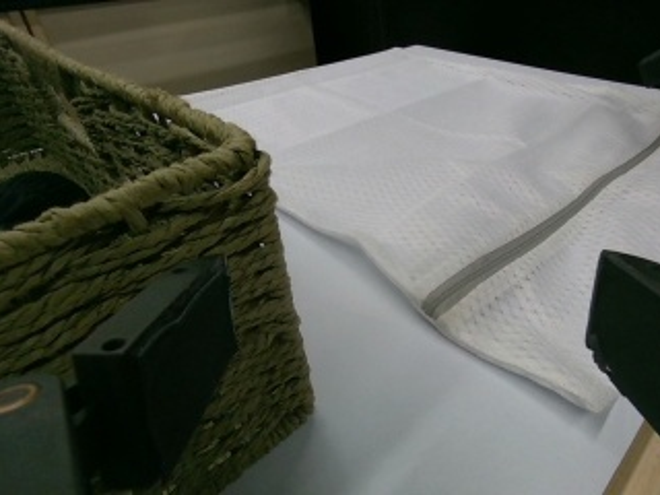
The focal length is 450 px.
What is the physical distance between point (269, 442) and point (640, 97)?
515 millimetres

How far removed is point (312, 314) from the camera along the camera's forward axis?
0.239 m

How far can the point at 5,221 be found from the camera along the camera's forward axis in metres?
0.212

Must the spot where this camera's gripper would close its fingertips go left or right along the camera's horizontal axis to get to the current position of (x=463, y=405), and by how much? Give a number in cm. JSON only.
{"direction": "right", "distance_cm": 3.8}

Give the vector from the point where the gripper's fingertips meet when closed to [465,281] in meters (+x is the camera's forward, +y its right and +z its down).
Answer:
(0.127, 0.055, 0.011)

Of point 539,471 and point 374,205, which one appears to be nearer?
point 539,471

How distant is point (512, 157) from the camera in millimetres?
362

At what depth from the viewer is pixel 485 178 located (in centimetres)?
33.7

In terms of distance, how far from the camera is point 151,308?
72 millimetres

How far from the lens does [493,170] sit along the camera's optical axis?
1.134 ft

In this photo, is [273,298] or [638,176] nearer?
[273,298]

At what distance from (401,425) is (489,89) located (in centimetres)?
44.4

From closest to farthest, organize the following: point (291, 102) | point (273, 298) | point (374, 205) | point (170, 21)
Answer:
1. point (273, 298)
2. point (374, 205)
3. point (291, 102)
4. point (170, 21)

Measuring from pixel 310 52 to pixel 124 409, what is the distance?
1.879 meters

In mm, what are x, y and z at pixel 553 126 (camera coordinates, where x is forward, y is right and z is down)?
(410, 214, -115)

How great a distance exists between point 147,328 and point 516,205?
287 mm

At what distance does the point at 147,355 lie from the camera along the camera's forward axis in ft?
0.209

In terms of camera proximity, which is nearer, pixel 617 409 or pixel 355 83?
pixel 617 409

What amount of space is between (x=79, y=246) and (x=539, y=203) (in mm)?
290

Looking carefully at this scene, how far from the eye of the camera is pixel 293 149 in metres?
0.399

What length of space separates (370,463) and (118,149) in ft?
0.540

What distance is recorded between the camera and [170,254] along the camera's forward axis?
0.355 feet

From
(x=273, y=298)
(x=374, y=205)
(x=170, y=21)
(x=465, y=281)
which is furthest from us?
(x=170, y=21)

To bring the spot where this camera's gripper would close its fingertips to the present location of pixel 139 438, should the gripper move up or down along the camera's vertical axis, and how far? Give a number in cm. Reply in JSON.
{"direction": "down", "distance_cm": 1.9}

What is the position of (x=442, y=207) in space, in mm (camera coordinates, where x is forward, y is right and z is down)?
(309, 79, -28)

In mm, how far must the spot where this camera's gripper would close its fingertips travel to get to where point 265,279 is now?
43

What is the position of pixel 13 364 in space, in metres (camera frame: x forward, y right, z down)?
(0.097, -0.064, 0.024)
